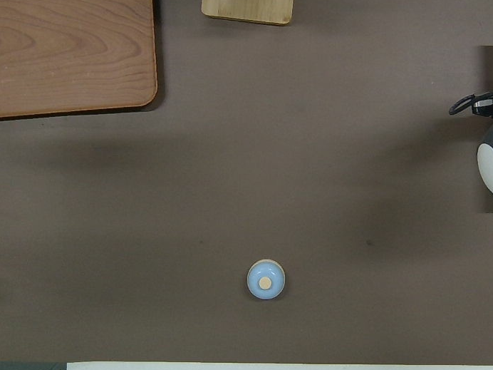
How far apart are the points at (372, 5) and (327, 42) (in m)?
0.106
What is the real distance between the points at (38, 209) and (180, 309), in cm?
29.9
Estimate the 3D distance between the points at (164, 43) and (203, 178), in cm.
25.1
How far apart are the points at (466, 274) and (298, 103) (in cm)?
41.2
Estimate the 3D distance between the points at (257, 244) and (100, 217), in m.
0.274
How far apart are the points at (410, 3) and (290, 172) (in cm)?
37.5
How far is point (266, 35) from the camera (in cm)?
87.1
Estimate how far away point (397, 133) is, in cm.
85.2
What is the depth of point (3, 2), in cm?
87.0
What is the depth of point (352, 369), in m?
0.819
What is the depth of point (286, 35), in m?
0.874
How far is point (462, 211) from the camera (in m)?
0.844
